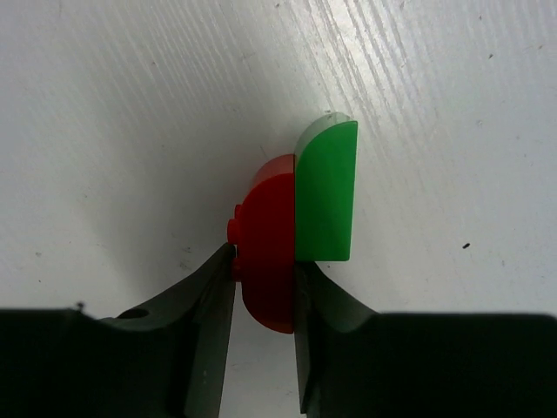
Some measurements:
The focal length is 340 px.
The 3D distance between the spot at pixel column 112, row 276 and the spot at pixel column 262, row 213 comes to 4in.
The direct distance between the spot at pixel column 133, row 275 and the spot at pixel column 352, row 169 works out to 4in.
Between the red lego seen at column 265, row 252 and the spot at pixel column 69, row 158, the object deeper in the scene is the spot at pixel column 69, row 158.
From where the picture was taken, the spot at pixel column 262, row 213 is about 4in away.
The spot at pixel column 43, row 49 and the red lego seen at column 265, row 252 sit about 4in from each other.
The spot at pixel column 112, row 276 sits 6in from the camera.
